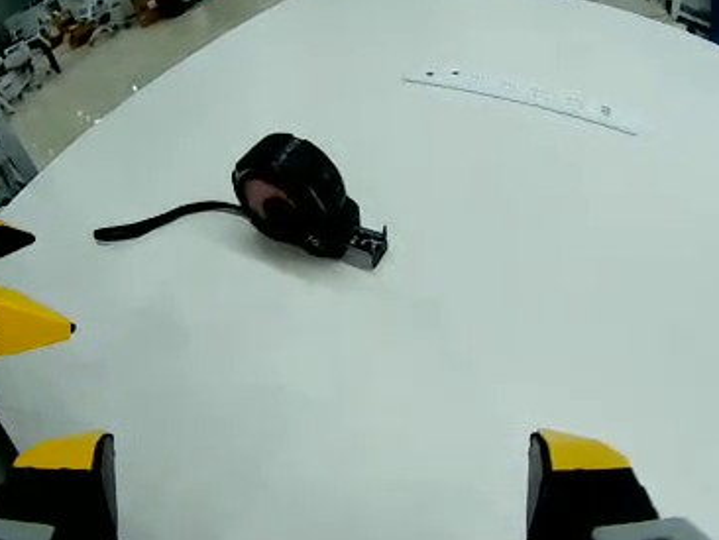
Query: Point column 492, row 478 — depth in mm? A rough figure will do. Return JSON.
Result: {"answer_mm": 210}
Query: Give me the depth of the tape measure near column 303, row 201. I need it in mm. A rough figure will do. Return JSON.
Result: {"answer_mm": 279}
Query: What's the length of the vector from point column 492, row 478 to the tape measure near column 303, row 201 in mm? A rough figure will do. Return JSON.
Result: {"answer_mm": 214}
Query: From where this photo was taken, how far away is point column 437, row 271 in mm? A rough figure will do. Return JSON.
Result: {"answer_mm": 304}
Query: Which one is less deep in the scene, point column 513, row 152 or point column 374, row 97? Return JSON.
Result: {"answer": "point column 513, row 152"}
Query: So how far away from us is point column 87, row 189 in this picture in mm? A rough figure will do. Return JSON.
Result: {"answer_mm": 434}
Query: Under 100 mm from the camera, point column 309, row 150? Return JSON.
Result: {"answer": false}
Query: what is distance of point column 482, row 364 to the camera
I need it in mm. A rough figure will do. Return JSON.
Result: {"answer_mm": 255}
